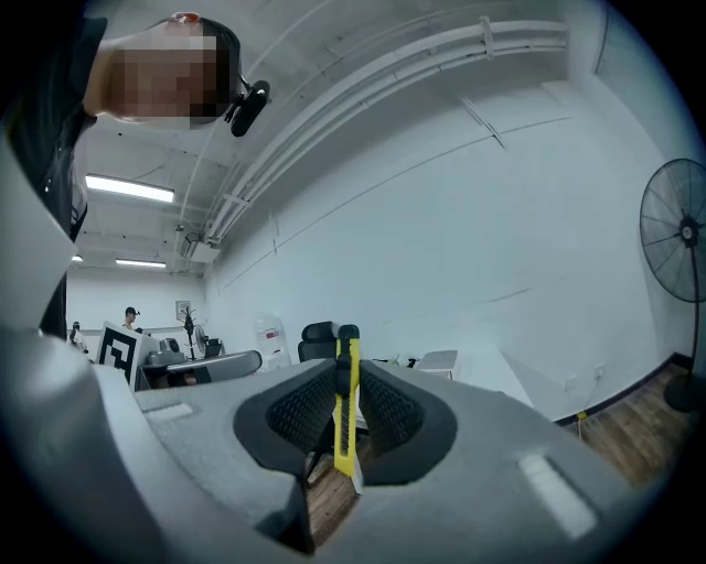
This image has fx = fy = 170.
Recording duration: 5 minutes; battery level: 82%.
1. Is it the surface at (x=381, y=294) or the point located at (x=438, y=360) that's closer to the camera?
The point located at (x=438, y=360), it seems.
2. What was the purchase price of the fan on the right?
The price of the fan cannot be determined from the photograph.
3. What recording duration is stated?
The stated recording duration is 5 minutes.
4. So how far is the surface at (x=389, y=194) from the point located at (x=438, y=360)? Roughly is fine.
Straight line: 1.2 m.
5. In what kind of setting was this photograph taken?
It was taken indoors, in a white-walled room resembling an office or workshop.
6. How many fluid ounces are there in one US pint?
There are 16 US fluid ounces in one US pint.
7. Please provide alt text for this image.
Fisheye view of a gripper holding a yellow and black tool in a white-walled room, with a standing fan at the right.
